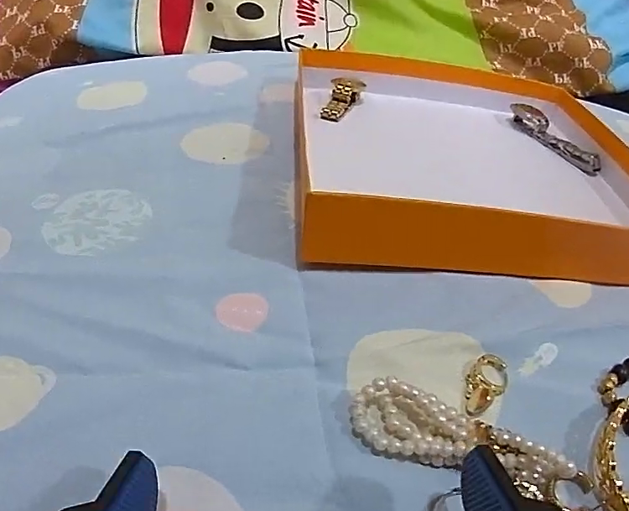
**Question:** what is the distance from camera to the spot at column 194, row 274 minus the distance to the spot at column 404, row 471
(Unit: cm) Round it. Number only.
**Answer:** 6

**Question:** Where along the depth axis is the spot at column 610, row 422, counting from the camera in cm? Round it. Number only.
**Answer:** 15

**Question:** Depth-wise, which is further back, the spot at column 246, row 109 or the spot at column 104, row 237?
**Answer:** spot at column 246, row 109

**Question:** Looking at this photo, what's the depth of the spot at column 33, row 350 in cm? Round it. Number only.
**Answer:** 16

